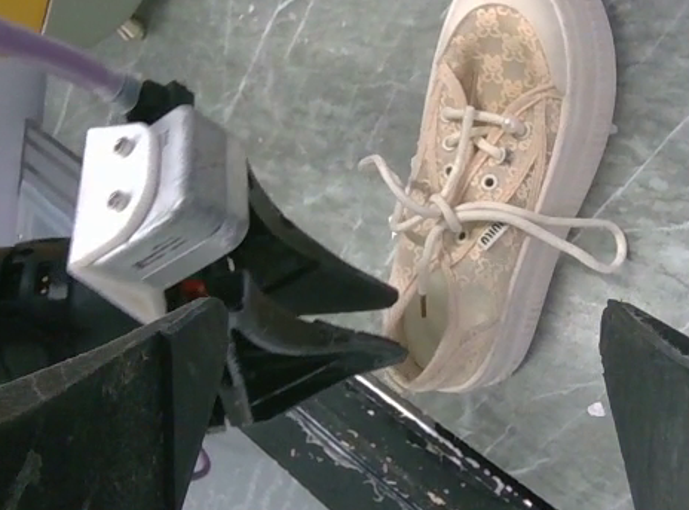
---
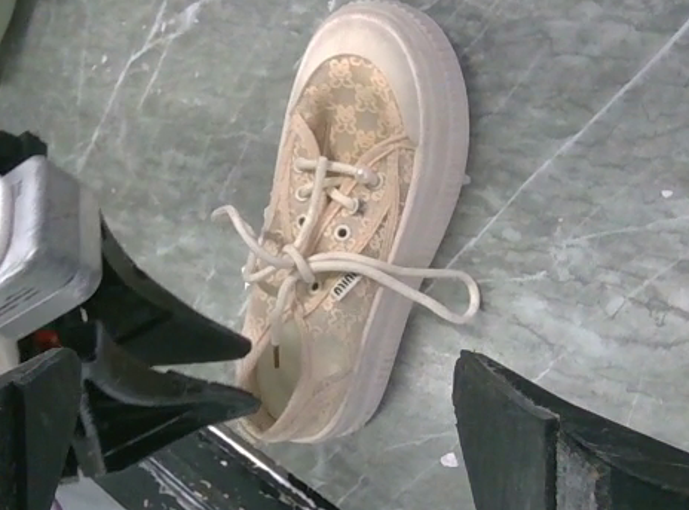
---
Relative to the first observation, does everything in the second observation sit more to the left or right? left
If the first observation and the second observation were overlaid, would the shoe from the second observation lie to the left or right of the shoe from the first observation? left
